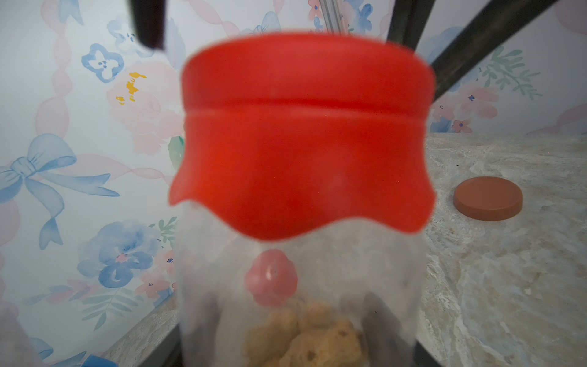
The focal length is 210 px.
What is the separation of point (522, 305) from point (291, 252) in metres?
0.337

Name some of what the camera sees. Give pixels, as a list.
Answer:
- slim clear plastic jar [365,270]

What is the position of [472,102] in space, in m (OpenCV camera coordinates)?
(0.436, -0.188, 0.489)

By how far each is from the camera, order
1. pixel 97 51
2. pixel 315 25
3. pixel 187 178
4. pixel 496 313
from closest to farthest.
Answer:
1. pixel 187 178
2. pixel 496 313
3. pixel 97 51
4. pixel 315 25

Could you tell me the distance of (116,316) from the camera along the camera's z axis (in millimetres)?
484

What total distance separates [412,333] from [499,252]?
164mm

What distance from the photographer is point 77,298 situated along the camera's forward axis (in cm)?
44.1

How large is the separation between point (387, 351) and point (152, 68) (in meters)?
0.568

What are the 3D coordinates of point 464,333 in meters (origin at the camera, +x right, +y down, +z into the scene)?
(0.202, 0.157, 0.236)

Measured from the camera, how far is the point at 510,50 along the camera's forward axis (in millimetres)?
400

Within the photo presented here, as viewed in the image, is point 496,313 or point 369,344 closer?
point 369,344

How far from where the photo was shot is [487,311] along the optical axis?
241 millimetres

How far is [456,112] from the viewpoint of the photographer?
1.714ft

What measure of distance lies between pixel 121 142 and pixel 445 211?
0.643 m

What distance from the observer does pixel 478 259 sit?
283 mm

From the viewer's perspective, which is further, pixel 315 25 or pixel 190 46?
pixel 315 25

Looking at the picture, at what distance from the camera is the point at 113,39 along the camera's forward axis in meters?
0.396

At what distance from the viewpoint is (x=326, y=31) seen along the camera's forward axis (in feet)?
2.064
